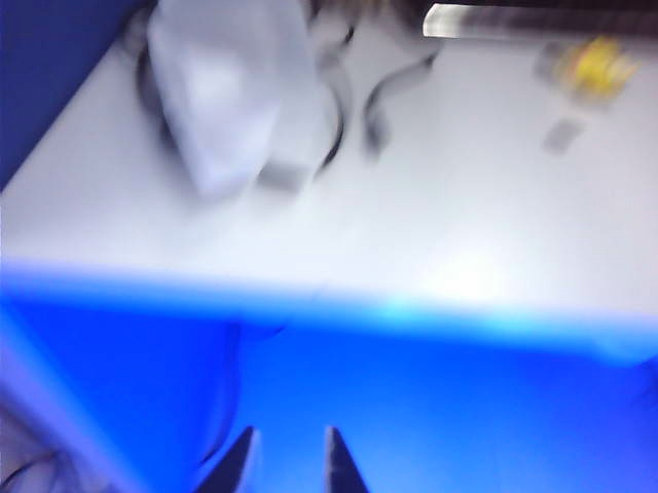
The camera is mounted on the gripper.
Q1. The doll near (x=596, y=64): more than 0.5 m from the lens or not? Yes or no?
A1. No

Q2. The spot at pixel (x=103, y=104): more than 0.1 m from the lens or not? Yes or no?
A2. Yes

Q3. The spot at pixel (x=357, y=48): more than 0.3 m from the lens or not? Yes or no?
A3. Yes

